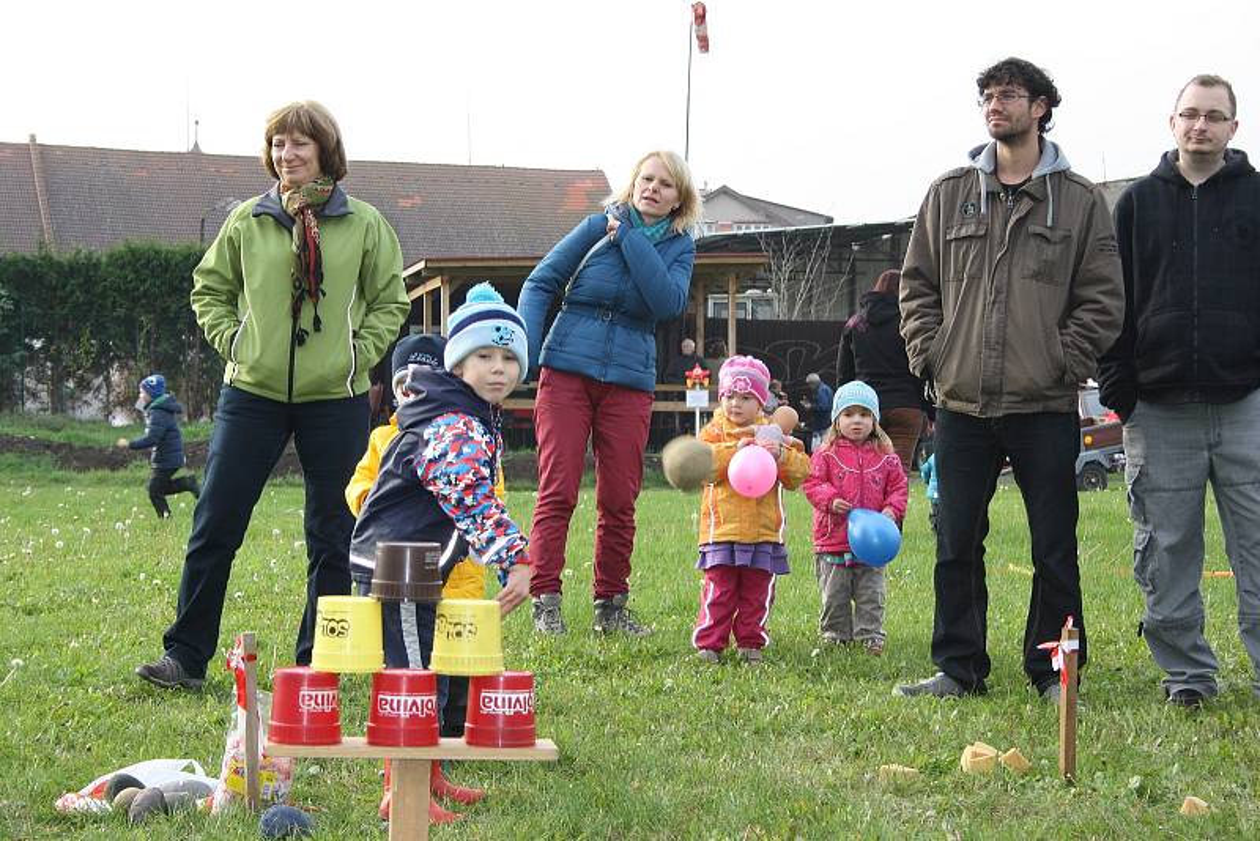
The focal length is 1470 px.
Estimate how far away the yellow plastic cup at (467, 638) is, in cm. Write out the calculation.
Opposite edges: (466, 599), (466, 677)
Real size ~ 17.7 cm
Size in the image = 677 - 599 = 78 px
Depth = focal length * real size / size in the image = 1470 * 17.7 / 78 = 333.6 cm
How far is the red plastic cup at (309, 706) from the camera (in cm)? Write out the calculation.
Opposite edges: (303, 666), (303, 746)
Real size ~ 17.5 cm
Size in the image = 746 - 666 = 80 px
Depth = focal length * real size / size in the image = 1470 * 17.5 / 80 = 321.6 cm
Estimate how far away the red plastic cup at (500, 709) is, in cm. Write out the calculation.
Opposite edges: (505, 671), (505, 748)
Real size ~ 17.4 cm
Size in the image = 748 - 671 = 77 px
Depth = focal length * real size / size in the image = 1470 * 17.4 / 77 = 332.2 cm
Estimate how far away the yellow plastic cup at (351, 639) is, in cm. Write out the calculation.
Opposite edges: (346, 595), (346, 674)
Real size ~ 17.9 cm
Size in the image = 674 - 595 = 79 px
Depth = focal length * real size / size in the image = 1470 * 17.9 / 79 = 333.1 cm
